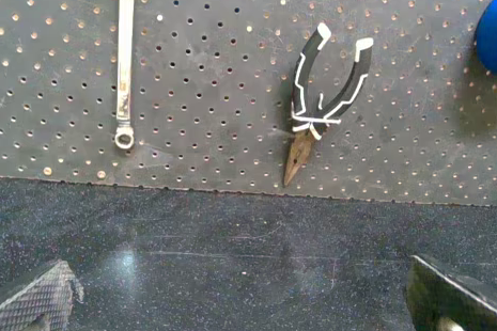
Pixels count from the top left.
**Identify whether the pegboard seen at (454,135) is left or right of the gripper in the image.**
Right.

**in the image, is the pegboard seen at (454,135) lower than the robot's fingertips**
No.

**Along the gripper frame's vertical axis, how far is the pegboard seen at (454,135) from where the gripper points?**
0.074 meters down.

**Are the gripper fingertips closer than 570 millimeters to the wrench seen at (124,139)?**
Yes.

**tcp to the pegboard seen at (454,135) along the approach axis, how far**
0.281 meters.

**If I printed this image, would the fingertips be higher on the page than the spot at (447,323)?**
Yes.

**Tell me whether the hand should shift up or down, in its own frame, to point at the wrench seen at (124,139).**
Down.

